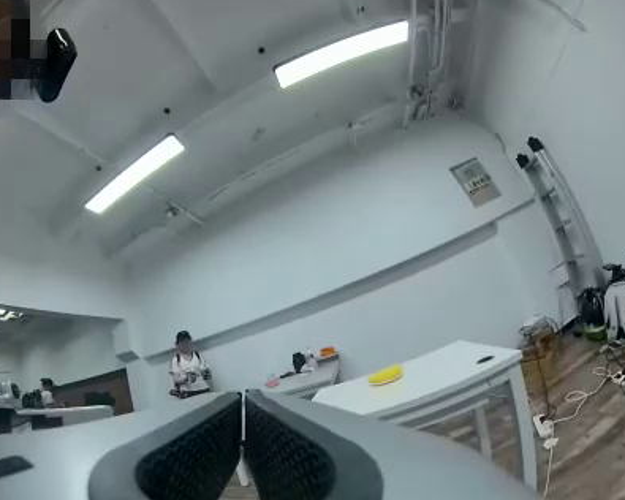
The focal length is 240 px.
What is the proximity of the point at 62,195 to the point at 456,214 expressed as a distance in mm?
4654

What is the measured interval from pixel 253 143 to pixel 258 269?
1548 mm

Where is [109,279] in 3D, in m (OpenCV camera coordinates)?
(-2.970, 0.396, 2.713)

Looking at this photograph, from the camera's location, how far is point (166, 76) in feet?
5.476

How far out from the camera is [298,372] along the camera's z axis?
2.313 meters

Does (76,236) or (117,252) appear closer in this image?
(76,236)

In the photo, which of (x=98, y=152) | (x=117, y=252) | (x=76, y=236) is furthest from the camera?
(x=117, y=252)

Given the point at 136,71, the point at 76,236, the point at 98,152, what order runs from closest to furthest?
the point at 136,71 < the point at 98,152 < the point at 76,236

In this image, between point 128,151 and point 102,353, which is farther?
point 102,353

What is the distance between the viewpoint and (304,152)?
116.57 inches

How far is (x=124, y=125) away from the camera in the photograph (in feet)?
5.872

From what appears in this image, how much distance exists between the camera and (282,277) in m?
2.780

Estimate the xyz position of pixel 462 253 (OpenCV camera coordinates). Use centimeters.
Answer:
(168.2, 2.0, 263.3)

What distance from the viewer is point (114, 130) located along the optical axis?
5.788 ft

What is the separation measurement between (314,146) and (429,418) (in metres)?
2.912

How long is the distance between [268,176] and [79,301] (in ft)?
9.781

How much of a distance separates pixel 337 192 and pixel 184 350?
8.667 ft

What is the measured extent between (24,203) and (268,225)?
318.4cm

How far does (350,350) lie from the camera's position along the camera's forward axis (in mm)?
2511

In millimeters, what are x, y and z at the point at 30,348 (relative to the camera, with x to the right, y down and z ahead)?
(-7192, 2550, 3162)

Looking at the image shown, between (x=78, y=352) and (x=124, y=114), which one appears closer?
(x=124, y=114)

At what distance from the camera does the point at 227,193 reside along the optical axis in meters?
2.993

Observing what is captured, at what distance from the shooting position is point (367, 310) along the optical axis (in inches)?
102.68
